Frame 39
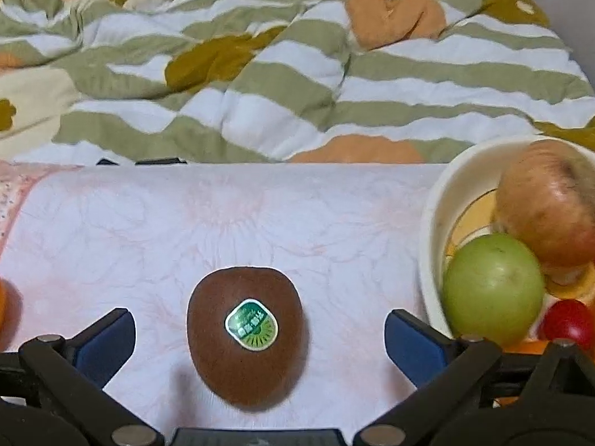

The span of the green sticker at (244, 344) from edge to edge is twenty-one millimetres.
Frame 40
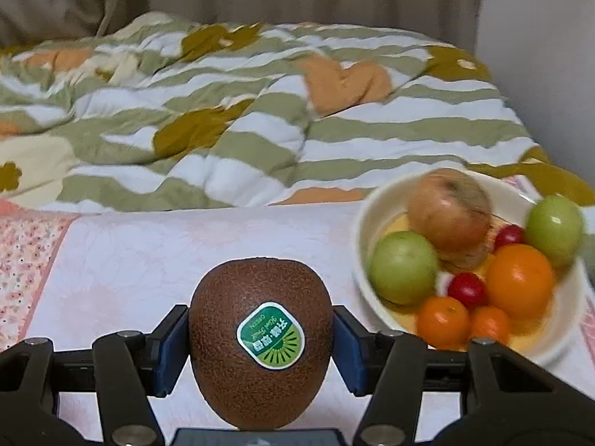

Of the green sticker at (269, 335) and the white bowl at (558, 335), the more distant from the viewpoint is the white bowl.
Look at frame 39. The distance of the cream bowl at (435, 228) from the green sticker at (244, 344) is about one hundred ten millimetres.
